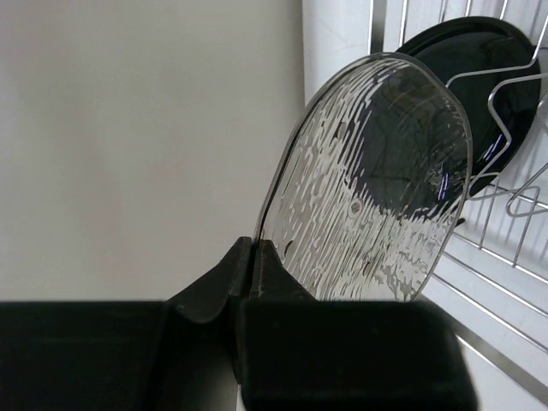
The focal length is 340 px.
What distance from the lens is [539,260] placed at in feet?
0.951

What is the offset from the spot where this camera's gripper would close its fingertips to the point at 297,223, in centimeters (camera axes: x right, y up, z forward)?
(2.0, 1.0, 1.2)

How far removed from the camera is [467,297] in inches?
14.27

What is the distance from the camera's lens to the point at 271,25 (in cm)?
47.3

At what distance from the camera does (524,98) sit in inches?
9.09

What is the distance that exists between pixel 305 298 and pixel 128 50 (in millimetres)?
425

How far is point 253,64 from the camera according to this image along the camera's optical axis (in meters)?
0.484

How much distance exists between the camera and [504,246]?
0.313m

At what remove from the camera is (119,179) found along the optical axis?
1.510 feet

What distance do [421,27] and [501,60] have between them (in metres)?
0.126

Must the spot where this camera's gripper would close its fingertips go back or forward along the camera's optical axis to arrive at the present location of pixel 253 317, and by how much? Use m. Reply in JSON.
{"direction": "back", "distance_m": 0.116}

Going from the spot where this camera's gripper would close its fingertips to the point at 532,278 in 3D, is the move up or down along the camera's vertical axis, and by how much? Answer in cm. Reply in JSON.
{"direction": "down", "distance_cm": 4.6}

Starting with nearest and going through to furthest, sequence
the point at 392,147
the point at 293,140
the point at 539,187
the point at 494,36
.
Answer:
1. the point at 293,140
2. the point at 392,147
3. the point at 494,36
4. the point at 539,187

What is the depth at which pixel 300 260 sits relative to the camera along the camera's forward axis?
16.9 cm

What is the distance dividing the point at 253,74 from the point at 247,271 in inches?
17.41

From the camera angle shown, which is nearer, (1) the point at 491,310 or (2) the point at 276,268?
(2) the point at 276,268

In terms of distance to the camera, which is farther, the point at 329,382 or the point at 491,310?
the point at 491,310

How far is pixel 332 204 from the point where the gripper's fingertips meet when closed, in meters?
0.046

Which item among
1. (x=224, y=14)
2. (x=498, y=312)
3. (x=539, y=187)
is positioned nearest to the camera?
(x=539, y=187)

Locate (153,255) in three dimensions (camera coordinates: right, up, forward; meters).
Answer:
(-0.181, -0.074, 0.533)

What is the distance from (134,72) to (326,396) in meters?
0.463

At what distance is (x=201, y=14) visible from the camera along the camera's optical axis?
42.6 centimetres

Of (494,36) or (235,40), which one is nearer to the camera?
(494,36)

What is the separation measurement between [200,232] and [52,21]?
335 mm

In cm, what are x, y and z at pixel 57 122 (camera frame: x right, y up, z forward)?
(-25.2, 10.3, 40.0)

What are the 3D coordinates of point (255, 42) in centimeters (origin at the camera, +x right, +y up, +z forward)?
(-1.7, 23.5, 47.2)

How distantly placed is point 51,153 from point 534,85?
1.589ft
